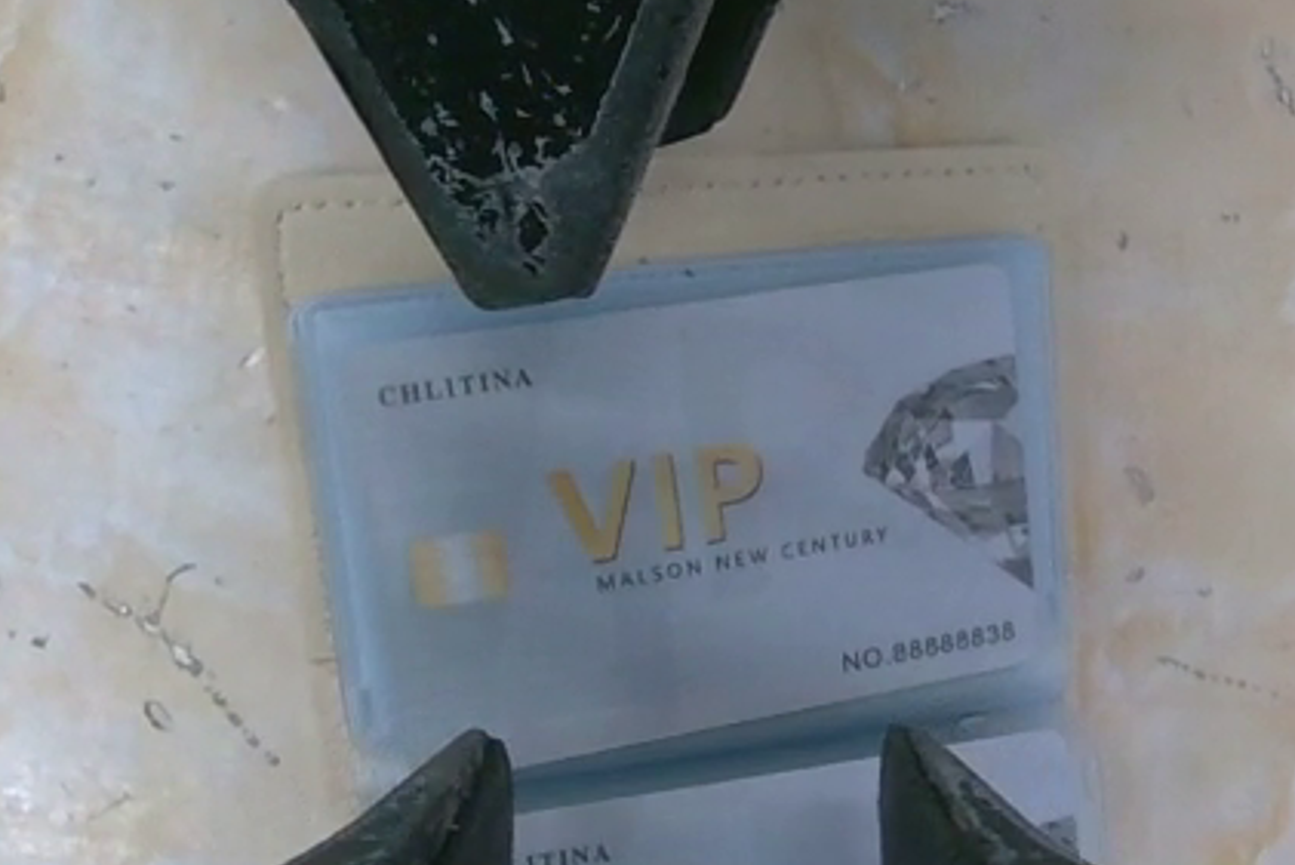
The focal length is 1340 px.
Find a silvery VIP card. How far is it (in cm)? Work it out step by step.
Location: (687, 490)
Edge pixels: (328, 543), (1048, 472)
Apparent size = √((1048 - 328)² + (543 - 472)²) = 723 px
Real size ≈ 9.3 cm
Depth = focal length × real size / apparent size = 1340 × 9.3 / 723 = 17.2 cm
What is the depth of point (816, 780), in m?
0.17
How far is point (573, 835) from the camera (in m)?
0.16
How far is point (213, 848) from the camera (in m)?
0.17
